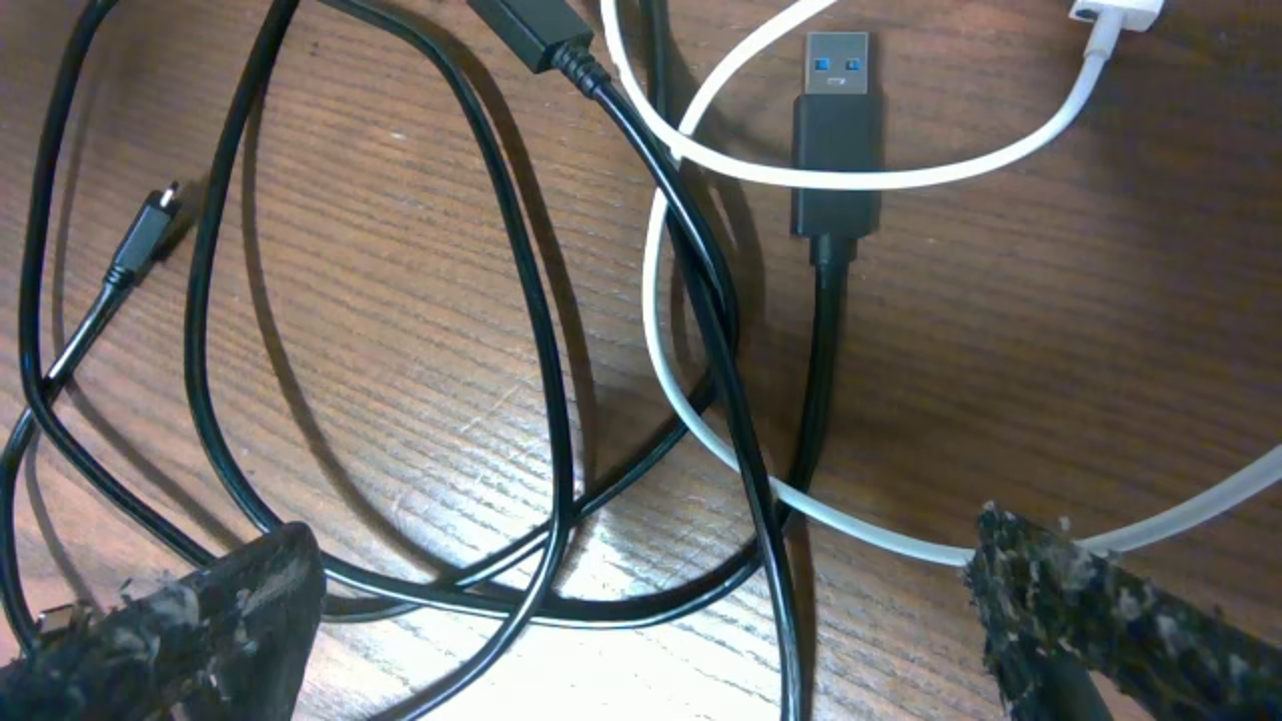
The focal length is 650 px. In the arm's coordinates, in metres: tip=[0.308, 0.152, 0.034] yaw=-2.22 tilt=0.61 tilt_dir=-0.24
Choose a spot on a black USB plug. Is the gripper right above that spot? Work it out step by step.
Black USB plug: pixel (838, 109)
Where the gripper would land: (691, 549)
Error right in the image ≈ 0.032 m
Error up in the image ≈ 0.087 m
Image right, in the arm's axes = (cos(yaw), sin(yaw)) = (cos(-2.22), sin(-2.22)) = (-0.605, -0.797)
Image up, in the arm's axes = (-sin(yaw), cos(yaw)) = (0.797, -0.605)
Move = error right × image right + error up × image up = 0.032 × (-0.605, -0.797) + 0.087 × (0.797, -0.605) = (0.050, -0.078) m
New position = tip + move = (0.308, 0.152) + (0.050, -0.078) = (0.358, 0.074) m
Length of the move = √(0.050² + (-0.078)²) = 0.093 m
Lined up (within 0.02 m)? 0.093 ≥ 0.02, so no
